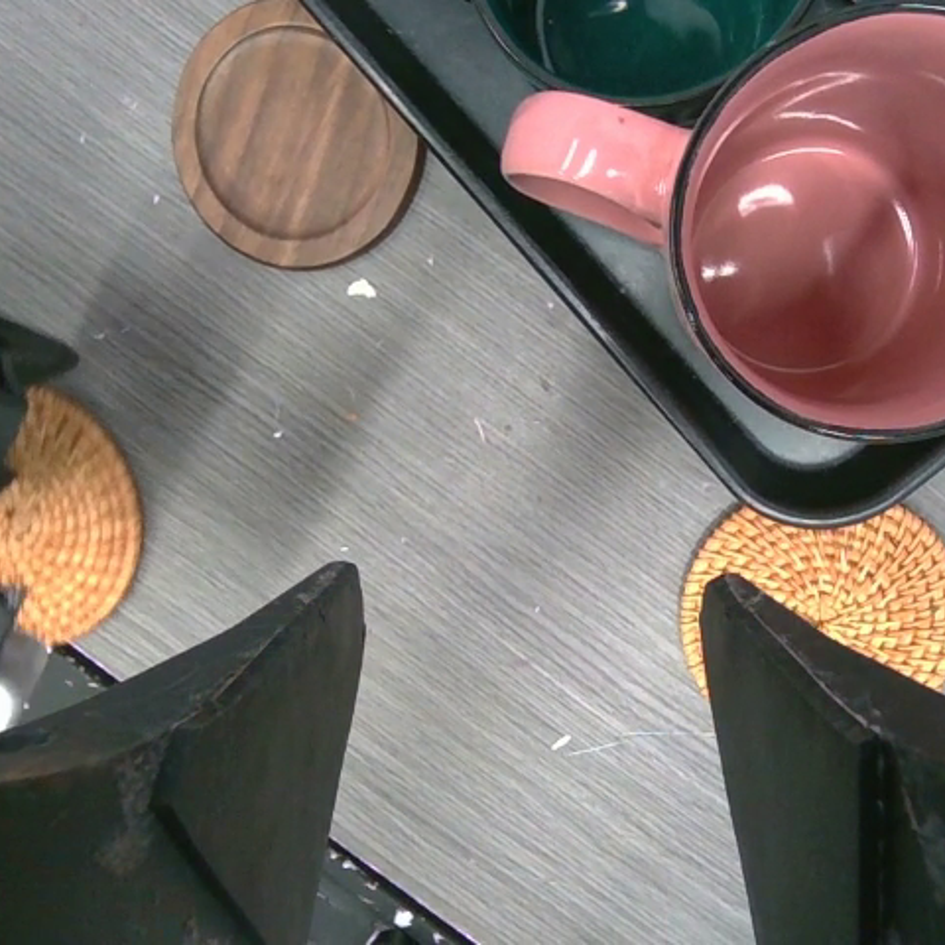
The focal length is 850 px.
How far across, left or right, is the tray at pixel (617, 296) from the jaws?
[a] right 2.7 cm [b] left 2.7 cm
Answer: a
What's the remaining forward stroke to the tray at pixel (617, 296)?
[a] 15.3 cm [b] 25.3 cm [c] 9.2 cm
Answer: a
